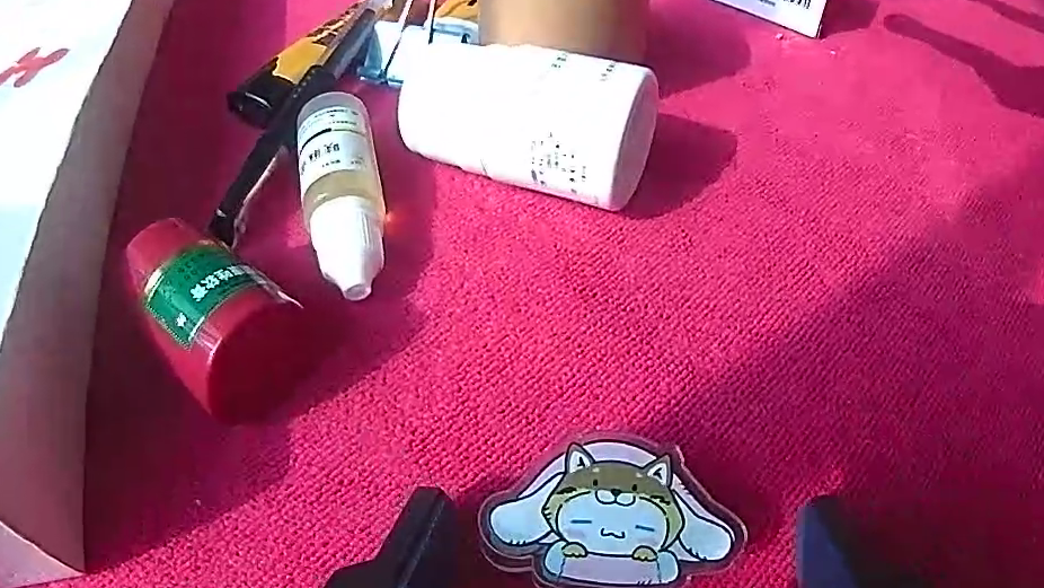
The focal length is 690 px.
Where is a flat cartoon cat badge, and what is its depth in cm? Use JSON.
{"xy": [615, 521], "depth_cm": 11.2}
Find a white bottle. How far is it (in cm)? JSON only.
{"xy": [528, 124], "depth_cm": 15.0}
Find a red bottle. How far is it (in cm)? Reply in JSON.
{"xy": [212, 310], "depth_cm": 11.1}
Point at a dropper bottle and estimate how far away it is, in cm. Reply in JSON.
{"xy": [342, 192], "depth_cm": 14.6}
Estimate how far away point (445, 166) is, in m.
0.176
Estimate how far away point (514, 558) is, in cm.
11.1
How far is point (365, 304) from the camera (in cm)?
14.8
